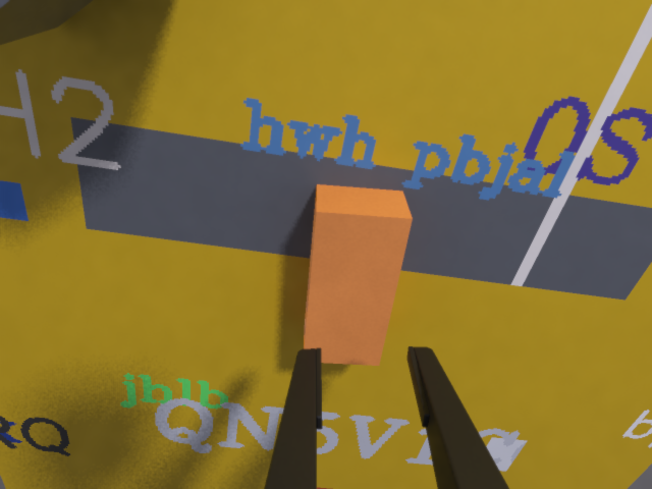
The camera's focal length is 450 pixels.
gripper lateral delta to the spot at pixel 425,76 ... Right 14mm
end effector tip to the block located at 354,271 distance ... 21mm
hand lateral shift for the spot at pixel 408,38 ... Right 10mm
